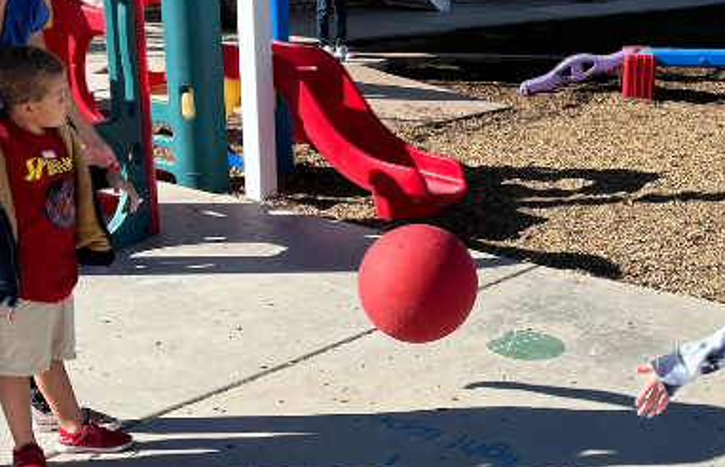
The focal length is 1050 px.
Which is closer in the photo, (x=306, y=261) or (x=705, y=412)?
(x=705, y=412)

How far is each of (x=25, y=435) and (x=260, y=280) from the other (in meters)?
1.96

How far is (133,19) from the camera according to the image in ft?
18.3

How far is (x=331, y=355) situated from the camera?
14.1 feet

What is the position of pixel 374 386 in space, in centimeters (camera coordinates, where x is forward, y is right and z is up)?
(401, 5, -58)

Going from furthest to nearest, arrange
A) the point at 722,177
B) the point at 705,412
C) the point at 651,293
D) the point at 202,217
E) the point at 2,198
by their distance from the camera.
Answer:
the point at 722,177 > the point at 202,217 > the point at 651,293 > the point at 705,412 > the point at 2,198

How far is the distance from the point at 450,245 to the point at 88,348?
66.9 inches

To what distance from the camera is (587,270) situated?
5493 mm

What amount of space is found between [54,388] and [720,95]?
9004 mm

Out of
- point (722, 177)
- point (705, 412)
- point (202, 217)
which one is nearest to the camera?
point (705, 412)

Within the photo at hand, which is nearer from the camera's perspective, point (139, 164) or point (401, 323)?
point (401, 323)

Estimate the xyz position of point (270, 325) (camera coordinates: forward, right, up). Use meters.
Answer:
(4.60, -0.40, -0.40)

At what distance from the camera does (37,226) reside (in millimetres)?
3101

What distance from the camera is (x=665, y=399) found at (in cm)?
244

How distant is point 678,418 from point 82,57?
472cm

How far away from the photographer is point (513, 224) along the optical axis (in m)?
6.36

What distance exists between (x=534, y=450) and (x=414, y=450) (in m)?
0.40

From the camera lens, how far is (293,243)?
5.76m

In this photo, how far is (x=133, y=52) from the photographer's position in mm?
5666

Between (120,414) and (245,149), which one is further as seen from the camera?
(245,149)

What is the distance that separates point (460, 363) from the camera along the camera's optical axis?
4.20 meters

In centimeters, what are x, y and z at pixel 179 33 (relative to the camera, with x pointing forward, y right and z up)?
(646, -112, 122)

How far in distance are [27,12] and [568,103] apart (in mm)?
7755
